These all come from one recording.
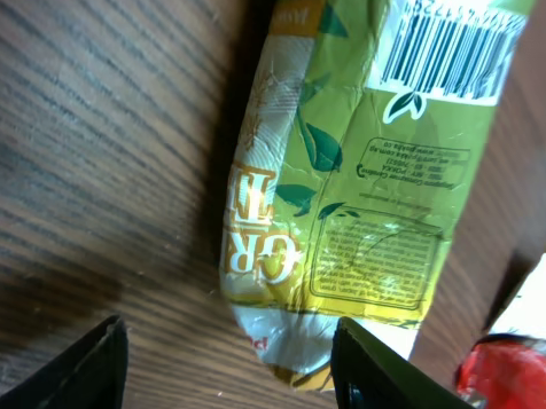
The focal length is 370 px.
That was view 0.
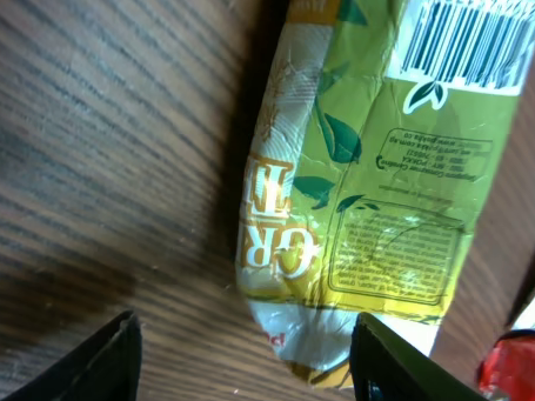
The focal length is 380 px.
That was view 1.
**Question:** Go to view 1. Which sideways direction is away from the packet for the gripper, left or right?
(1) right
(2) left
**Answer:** (2)

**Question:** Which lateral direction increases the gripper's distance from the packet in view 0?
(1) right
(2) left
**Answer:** (2)

